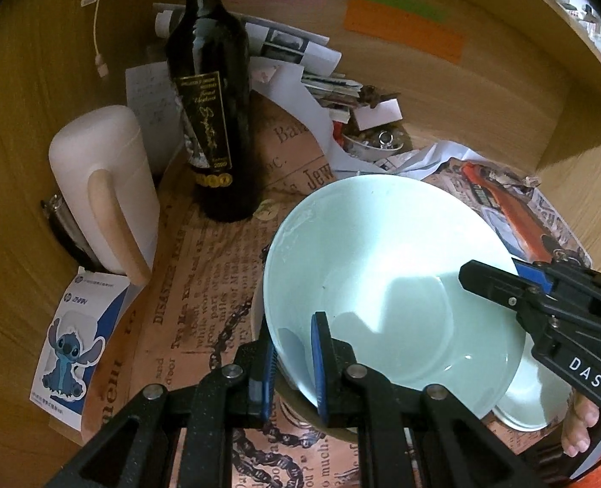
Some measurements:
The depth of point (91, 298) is 17 cm.
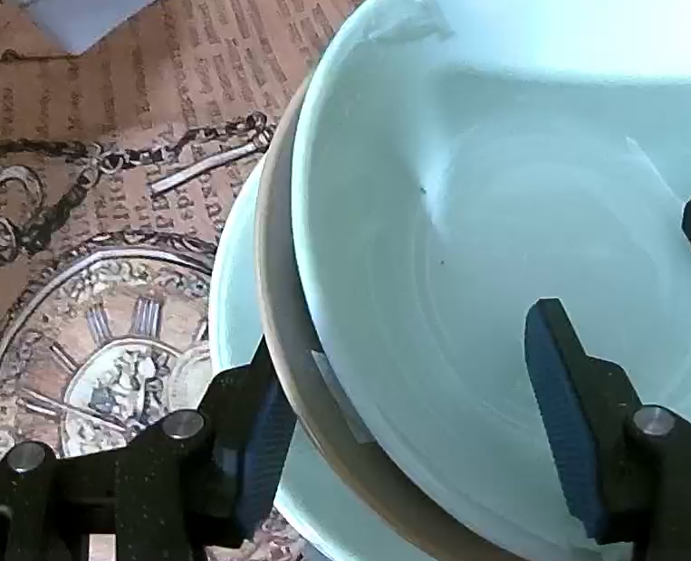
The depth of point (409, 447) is 8 cm.
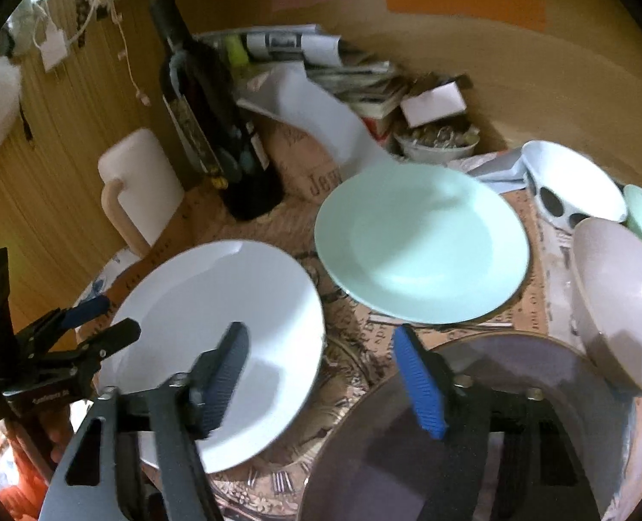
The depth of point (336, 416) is 13 cm.
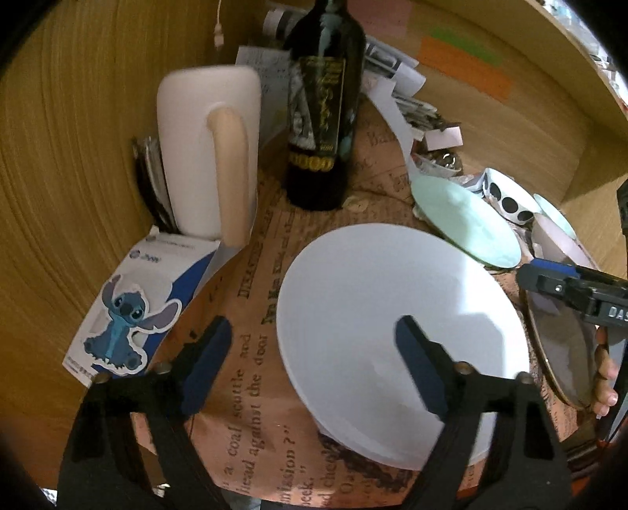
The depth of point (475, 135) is 36 cm.
